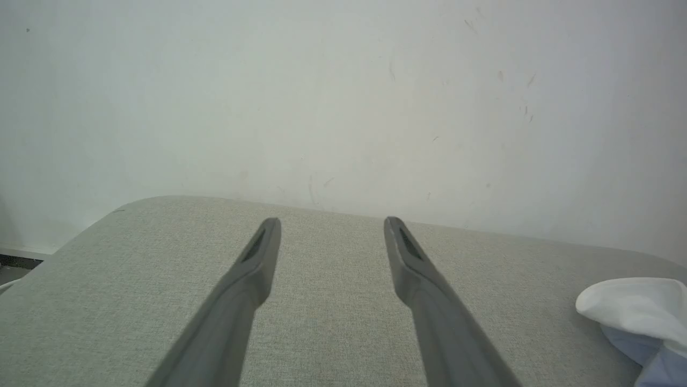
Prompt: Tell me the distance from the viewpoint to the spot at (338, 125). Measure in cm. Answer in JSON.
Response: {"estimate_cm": 51}

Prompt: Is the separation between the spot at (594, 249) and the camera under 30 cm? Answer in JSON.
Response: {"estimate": false}

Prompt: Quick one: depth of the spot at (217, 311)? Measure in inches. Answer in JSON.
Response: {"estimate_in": 3}

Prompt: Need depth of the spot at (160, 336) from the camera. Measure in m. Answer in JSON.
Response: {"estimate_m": 0.21}

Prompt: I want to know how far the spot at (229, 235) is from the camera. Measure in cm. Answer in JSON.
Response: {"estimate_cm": 34}

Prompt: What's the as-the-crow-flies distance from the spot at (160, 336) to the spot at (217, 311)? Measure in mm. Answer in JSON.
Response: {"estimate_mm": 201}

